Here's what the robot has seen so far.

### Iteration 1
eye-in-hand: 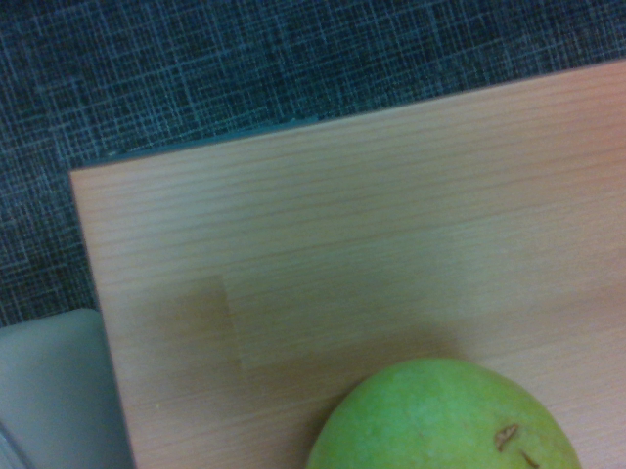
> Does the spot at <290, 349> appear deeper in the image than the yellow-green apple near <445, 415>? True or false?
True
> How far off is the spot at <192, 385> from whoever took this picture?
About 184mm
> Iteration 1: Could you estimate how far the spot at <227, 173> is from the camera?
About 180mm

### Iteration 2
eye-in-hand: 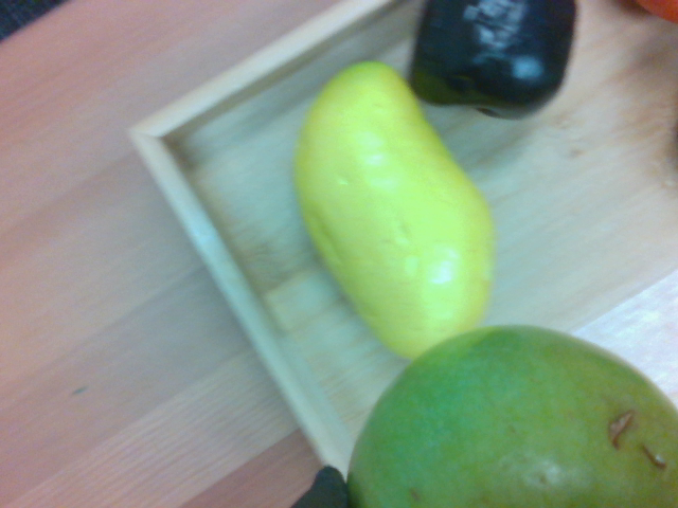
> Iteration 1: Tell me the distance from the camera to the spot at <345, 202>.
About 185mm
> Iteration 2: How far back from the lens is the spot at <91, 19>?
About 274mm
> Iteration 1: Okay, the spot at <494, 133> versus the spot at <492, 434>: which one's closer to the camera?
The spot at <492, 434>
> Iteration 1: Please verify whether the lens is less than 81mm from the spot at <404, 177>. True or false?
False
